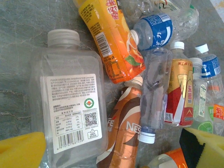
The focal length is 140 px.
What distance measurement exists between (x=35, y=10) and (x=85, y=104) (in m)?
0.14

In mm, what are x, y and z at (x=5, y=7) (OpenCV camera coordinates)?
(-129, -94, 168)

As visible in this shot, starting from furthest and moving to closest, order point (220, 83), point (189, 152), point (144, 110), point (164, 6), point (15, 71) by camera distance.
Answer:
point (220, 83) → point (164, 6) → point (144, 110) → point (15, 71) → point (189, 152)

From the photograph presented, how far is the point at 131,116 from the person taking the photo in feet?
0.70

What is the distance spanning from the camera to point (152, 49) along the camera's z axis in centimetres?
26.6

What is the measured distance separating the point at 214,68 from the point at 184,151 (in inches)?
14.76

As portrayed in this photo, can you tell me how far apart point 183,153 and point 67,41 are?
159mm

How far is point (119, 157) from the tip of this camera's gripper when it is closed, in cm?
11.8

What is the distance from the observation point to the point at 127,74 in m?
0.20

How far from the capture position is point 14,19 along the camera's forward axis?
0.17 meters

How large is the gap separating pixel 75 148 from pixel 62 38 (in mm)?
131

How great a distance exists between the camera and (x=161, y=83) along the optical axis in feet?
0.85

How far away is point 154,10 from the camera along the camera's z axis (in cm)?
24.5

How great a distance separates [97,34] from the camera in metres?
0.20

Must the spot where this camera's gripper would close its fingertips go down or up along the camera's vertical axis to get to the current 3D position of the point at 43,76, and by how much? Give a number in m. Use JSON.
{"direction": "up", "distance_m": 0.043}

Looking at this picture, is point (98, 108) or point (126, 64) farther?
point (126, 64)

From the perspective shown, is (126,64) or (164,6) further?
(164,6)

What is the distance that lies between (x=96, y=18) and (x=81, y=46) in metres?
0.05

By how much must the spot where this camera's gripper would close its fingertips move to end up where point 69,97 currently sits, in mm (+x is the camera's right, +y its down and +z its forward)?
(-48, -19, 65)

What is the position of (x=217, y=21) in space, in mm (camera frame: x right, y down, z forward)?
(419, -245, 535)

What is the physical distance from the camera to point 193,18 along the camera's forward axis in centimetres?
27.5

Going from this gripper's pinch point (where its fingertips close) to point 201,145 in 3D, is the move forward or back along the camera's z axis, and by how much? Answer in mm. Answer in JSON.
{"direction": "back", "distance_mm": 23}

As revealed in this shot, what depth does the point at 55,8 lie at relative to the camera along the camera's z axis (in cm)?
20.0

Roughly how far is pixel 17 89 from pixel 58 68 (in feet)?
0.23

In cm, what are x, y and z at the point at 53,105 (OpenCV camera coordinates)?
(-6.1, 2.3, 14.7)

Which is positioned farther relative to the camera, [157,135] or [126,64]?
[157,135]

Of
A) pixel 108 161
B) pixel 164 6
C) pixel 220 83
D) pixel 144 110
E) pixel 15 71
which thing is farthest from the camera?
pixel 220 83
